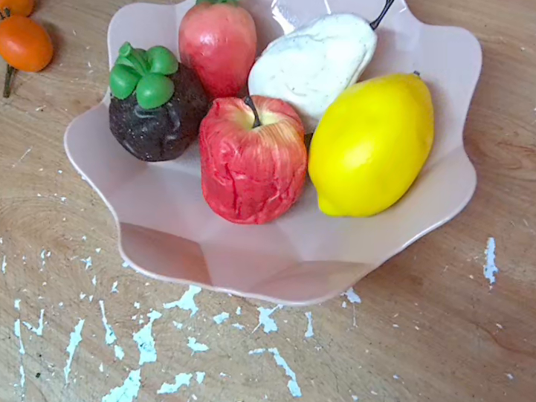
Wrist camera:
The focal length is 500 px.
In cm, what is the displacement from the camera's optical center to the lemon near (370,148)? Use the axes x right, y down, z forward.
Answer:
(5.9, -3.4, 27.3)
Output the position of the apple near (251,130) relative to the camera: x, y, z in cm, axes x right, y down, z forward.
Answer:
(-0.6, -4.6, 29.0)
